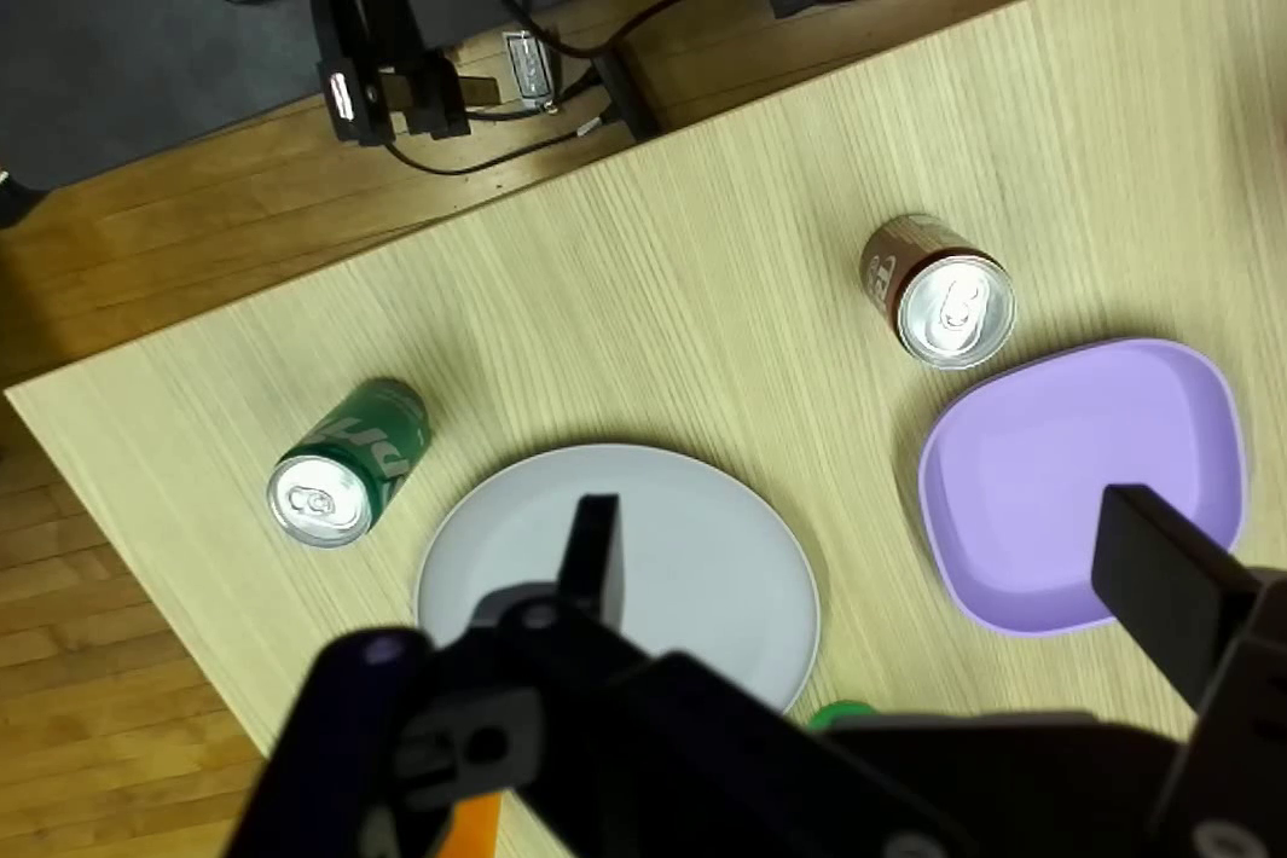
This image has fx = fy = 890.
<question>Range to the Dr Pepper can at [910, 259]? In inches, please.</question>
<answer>That's 16.7 in.</answer>
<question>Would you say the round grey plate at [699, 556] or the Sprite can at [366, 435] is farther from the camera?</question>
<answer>It's the round grey plate.</answer>
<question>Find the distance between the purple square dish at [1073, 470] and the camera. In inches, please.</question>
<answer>Around 21.5 in.</answer>
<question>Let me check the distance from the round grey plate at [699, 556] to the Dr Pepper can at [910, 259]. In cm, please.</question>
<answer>roughly 24.4 cm</answer>
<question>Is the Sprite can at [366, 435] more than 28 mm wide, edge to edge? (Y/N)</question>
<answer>Y.</answer>
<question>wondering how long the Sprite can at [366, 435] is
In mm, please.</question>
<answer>Probably 112 mm.</answer>
